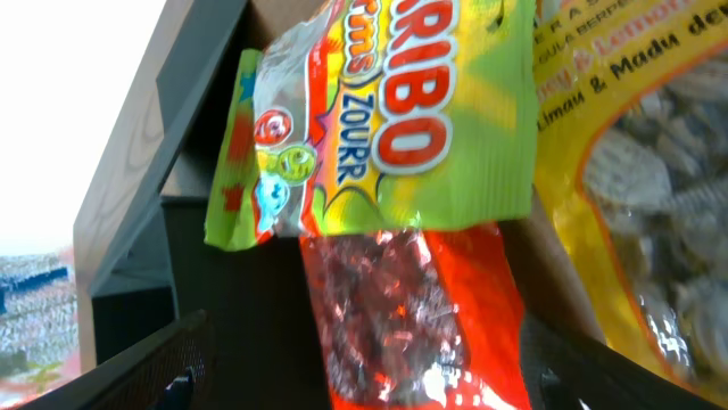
Depth ordering question: the spot at x=556, y=316 in front of the spot at x=295, y=199 relative to the camera?
yes
When you look at this picture and think about how far things are from the camera, which would you say is nearer, the spot at x=538, y=202 or the spot at x=138, y=355?
the spot at x=138, y=355
Give me the depth of the spot at x=703, y=374.
8.1 centimetres
So how far away from us is the spot at x=187, y=385 in this picture?
8.6 centimetres
